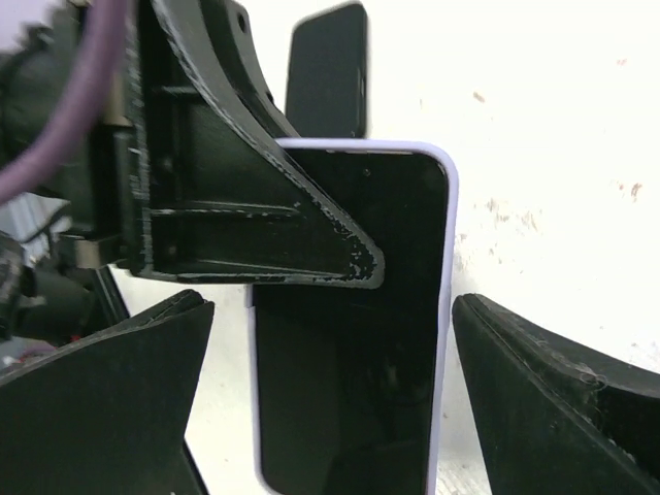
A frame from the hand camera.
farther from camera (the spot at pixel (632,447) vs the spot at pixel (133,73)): the spot at pixel (133,73)
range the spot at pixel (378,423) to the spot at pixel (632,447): 119 mm
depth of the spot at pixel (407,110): 356 mm
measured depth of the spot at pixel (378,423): 170 mm
